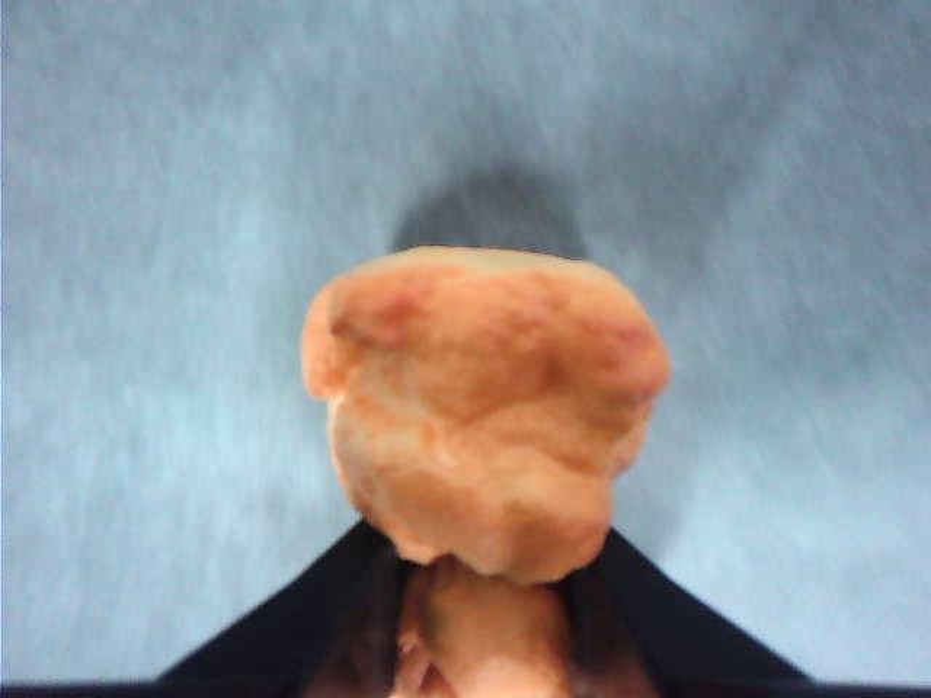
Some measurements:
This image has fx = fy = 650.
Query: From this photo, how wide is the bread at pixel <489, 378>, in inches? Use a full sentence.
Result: The bread at pixel <489, 378> measures 1.9 inches across.
